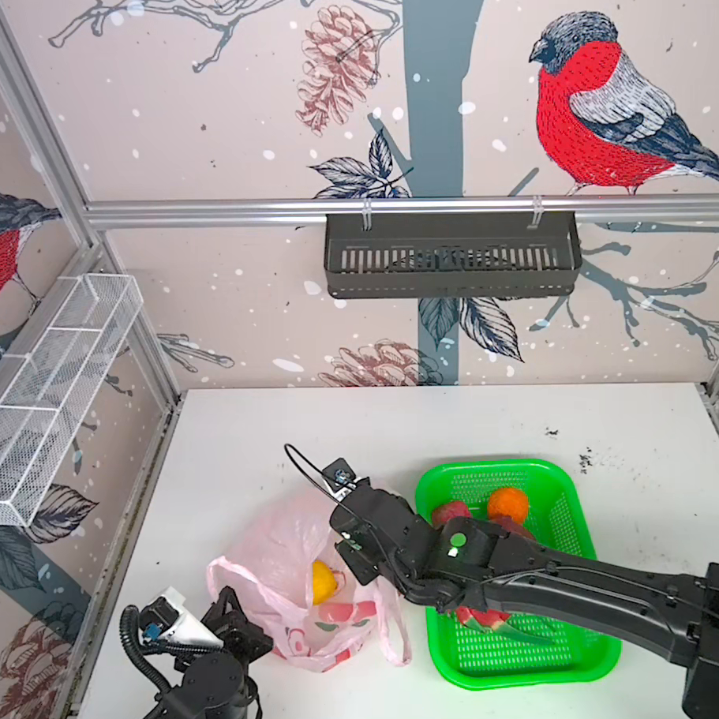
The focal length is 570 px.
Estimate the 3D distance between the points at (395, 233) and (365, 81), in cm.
22.4
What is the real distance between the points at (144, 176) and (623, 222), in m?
0.821
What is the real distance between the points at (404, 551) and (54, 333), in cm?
64.7
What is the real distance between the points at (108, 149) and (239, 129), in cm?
22.1
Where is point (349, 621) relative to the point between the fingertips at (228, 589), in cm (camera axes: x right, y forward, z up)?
15.2, 6.6, -6.4
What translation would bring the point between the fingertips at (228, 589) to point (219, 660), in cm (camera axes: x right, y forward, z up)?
5.0, -18.4, -2.4
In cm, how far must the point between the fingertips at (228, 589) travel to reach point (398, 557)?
31.1
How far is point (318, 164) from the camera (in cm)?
94.1
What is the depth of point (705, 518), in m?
1.046
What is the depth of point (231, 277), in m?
1.085
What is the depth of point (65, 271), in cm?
93.4
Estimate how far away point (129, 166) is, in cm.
93.1
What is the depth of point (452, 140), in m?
0.919
